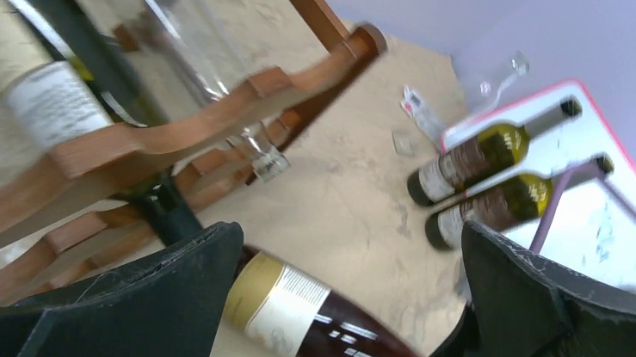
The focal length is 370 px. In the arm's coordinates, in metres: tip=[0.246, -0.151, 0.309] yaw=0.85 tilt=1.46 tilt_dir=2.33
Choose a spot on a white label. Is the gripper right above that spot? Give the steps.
White label: at (52, 103)
Spot straight below the gripper: (173, 336)
Offset right in the image ≈ -0.130 m
Offset up in the image ≈ 0.084 m
Image right, in the arm's axes = (cos(yaw), sin(yaw)) = (cos(0.85), sin(0.85)) = (0.660, 0.751)
Image up, in the arm's axes = (-sin(yaw), cos(yaw)) = (-0.751, 0.660)
Move = offset right × image right + offset up × image up = -0.130 × (0.660, 0.751) + 0.084 × (-0.751, 0.660) = (-0.149, -0.042) m
New position = tip + move = (0.246, -0.151) + (-0.149, -0.042) = (0.097, -0.193) m
Length of the move = √((-0.149)² + (-0.042)²) = 0.155 m
Lined up (within 0.02 m)? 0.155 ≥ 0.02, so no
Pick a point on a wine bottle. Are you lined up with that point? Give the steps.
Wine bottle: at (493, 150)
Spot straight below the gripper: (173, 336)
Offset right in the image ≈ 0.322 m
Offset up in the image ≈ 0.255 m
Image right, in the arm's axes = (cos(yaw), sin(yaw)) = (cos(0.85), sin(0.85)) = (0.660, 0.751)
Image up, in the arm's axes = (-sin(yaw), cos(yaw)) = (-0.751, 0.660)
Move = offset right × image right + offset up × image up = 0.322 × (0.660, 0.751) + 0.255 × (-0.751, 0.660) = (0.021, 0.410) m
New position = tip + move = (0.246, -0.151) + (0.021, 0.410) = (0.267, 0.259) m
Length of the move = √(0.021² + 0.410²) = 0.411 m
Lined up (within 0.02 m)? 0.411 ≥ 0.02, so no
